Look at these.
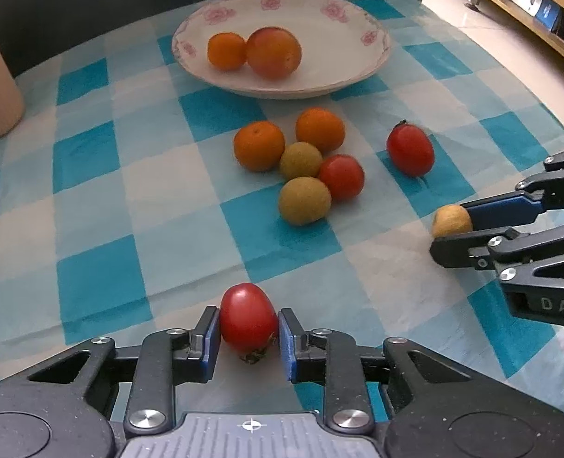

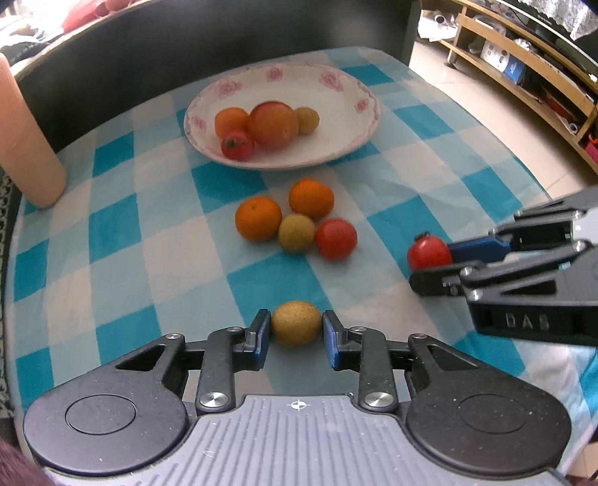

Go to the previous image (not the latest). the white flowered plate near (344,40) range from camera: 0.287 m
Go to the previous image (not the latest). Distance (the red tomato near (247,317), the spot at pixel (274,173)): 0.108 m
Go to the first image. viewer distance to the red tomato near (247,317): 0.144 m
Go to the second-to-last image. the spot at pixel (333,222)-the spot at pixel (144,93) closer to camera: The spot at pixel (333,222)
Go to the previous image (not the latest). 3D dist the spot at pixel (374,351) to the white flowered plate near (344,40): 0.286 m
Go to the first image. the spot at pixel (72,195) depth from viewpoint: 0.211 m
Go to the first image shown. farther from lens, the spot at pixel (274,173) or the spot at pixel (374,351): The spot at pixel (274,173)
